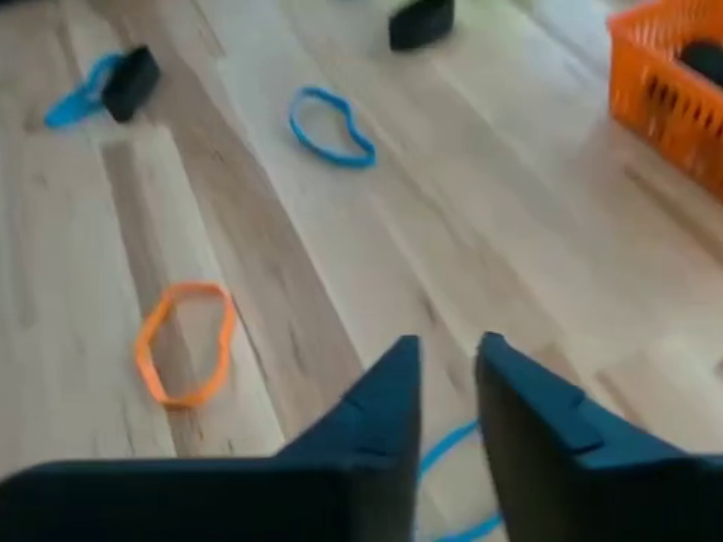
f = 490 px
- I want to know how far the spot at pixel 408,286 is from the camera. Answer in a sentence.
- The depth of the spot at pixel 408,286 is 0.244 m.
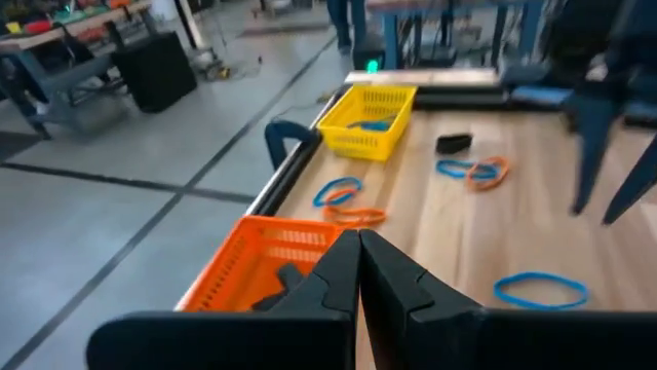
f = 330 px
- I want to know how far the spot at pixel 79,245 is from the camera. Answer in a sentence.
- The depth of the spot at pixel 79,245 is 1.801 m.
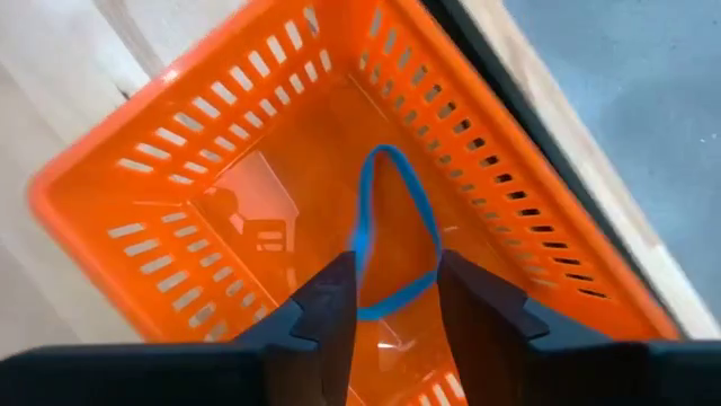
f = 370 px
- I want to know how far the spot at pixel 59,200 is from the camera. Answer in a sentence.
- The depth of the spot at pixel 59,200 is 0.095 m.
